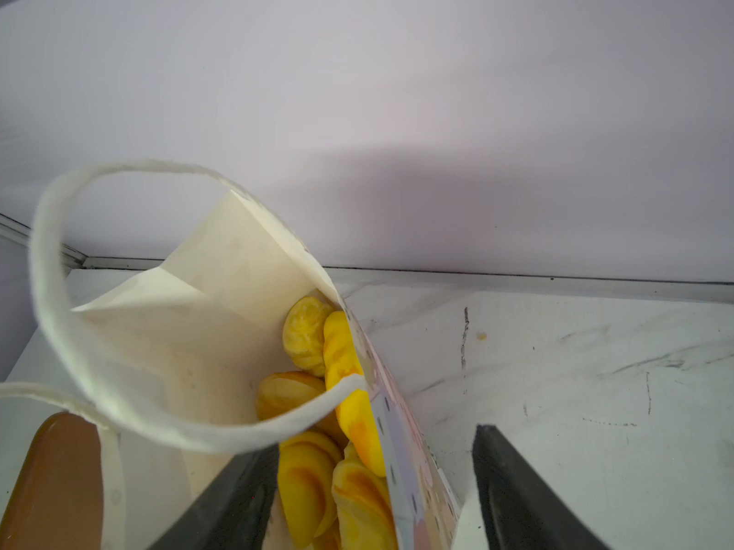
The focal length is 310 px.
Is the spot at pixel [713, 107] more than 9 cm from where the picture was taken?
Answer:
yes
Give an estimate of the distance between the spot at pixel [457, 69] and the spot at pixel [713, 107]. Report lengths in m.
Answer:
0.153 m
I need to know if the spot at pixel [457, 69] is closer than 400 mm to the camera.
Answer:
yes
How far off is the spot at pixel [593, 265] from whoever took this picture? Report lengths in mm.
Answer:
340 mm
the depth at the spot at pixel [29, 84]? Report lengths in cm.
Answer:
27.5 cm
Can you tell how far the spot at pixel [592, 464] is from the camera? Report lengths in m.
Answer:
0.287 m
